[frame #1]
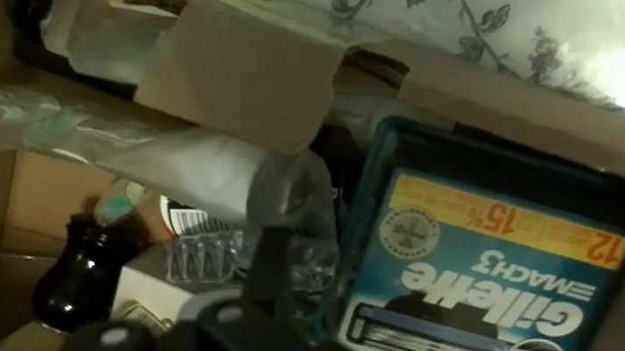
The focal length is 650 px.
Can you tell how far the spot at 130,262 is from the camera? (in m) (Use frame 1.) ~0.299 m
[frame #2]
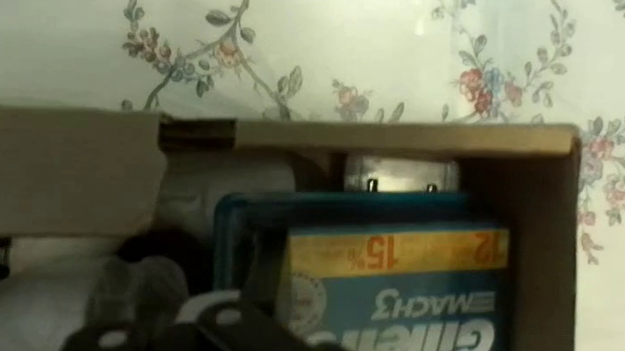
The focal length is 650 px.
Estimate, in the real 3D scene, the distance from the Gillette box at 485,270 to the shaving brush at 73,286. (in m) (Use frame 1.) ~0.183 m
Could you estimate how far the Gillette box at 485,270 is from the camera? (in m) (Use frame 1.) ~0.226 m
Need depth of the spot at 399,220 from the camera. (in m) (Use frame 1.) ~0.223 m
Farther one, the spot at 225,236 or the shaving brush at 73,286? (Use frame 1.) the shaving brush at 73,286
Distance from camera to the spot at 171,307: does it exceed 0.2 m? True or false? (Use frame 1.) true
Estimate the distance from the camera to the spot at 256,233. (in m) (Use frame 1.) ~0.239 m
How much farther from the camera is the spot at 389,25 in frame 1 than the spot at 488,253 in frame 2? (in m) 0.069 m
